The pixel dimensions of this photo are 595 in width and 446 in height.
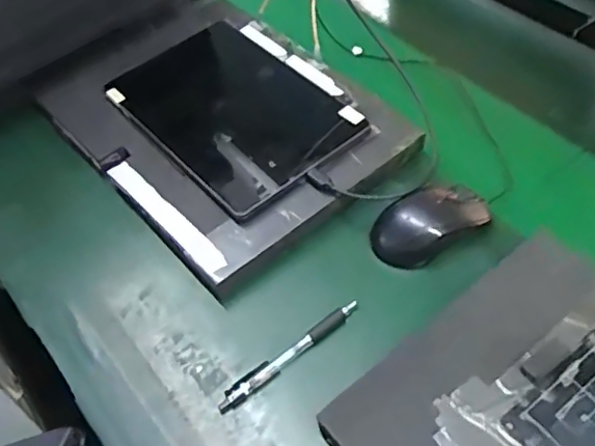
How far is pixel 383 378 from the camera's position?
1.517ft

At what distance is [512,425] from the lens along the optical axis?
436 mm

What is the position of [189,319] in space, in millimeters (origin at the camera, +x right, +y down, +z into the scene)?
(-92, 83, 531)

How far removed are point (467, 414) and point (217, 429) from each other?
0.185 metres

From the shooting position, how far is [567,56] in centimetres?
86.6

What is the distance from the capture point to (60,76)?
0.695 metres

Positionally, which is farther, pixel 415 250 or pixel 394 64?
pixel 394 64

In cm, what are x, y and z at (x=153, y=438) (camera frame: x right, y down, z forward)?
(-11.1, 16.6, 47.8)

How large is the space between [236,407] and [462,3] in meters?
0.688

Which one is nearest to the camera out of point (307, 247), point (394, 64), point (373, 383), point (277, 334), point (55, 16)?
point (373, 383)

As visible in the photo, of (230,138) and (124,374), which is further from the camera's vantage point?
(230,138)

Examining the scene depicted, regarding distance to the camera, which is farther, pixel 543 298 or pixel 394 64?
pixel 394 64

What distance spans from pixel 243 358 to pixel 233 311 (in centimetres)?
4.7

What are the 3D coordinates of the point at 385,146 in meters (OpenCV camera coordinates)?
(0.085, -0.074, 0.605)

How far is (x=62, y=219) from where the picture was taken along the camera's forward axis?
61.6 cm

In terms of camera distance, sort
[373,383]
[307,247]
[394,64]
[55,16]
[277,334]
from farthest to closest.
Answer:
[394,64], [55,16], [307,247], [277,334], [373,383]

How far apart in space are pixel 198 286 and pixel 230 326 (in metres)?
0.051

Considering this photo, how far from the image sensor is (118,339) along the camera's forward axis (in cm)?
52.3

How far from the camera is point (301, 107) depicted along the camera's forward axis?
0.636 m

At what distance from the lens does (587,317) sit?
0.483 m

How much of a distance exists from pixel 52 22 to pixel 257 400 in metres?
0.439

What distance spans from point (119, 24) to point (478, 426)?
0.558 metres

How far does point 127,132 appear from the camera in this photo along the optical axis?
0.634m
